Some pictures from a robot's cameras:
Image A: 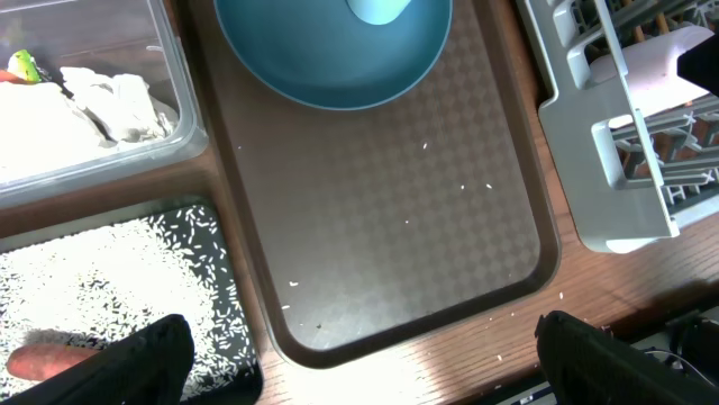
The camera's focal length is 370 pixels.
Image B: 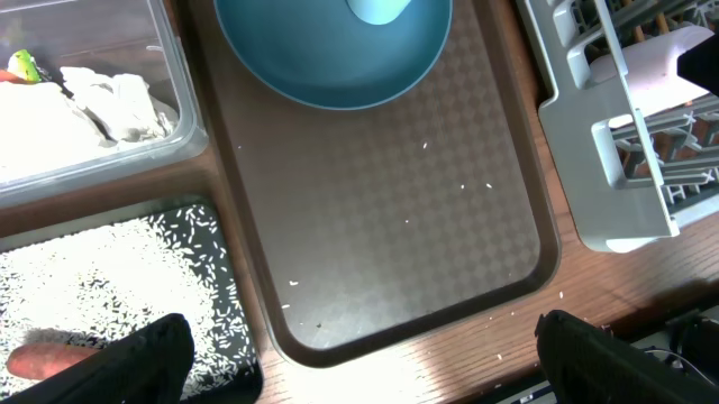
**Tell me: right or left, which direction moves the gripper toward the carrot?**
left

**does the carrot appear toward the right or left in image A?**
left

